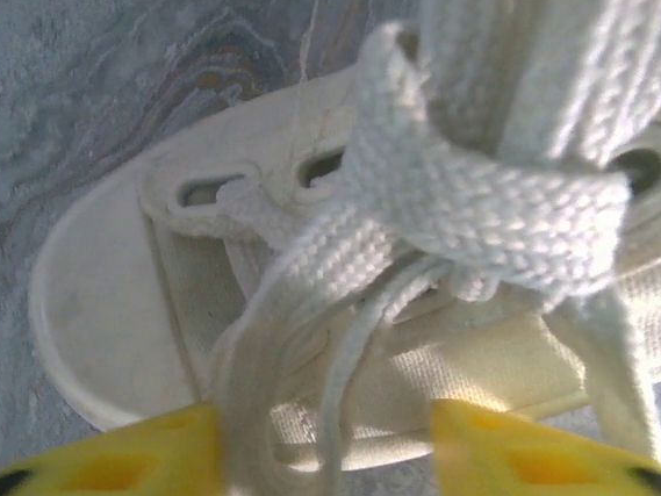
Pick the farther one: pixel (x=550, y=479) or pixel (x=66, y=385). pixel (x=66, y=385)
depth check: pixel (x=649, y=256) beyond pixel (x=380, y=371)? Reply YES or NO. NO
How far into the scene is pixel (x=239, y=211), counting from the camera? around 3.5 in
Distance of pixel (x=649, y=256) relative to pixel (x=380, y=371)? around 1.9 in
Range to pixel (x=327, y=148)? around 3.4 in
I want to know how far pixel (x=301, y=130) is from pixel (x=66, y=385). around 3.2 in
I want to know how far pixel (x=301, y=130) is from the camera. around 3.6 in
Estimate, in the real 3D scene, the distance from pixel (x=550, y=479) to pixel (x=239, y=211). around 2.8 in
